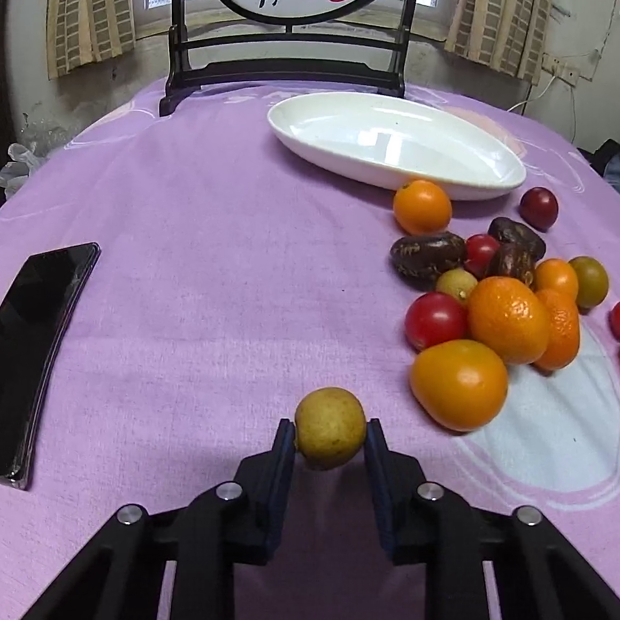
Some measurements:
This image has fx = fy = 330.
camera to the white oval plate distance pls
approximately 294 millimetres

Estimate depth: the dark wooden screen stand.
approximately 367 millimetres

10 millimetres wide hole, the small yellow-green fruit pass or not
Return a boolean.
false

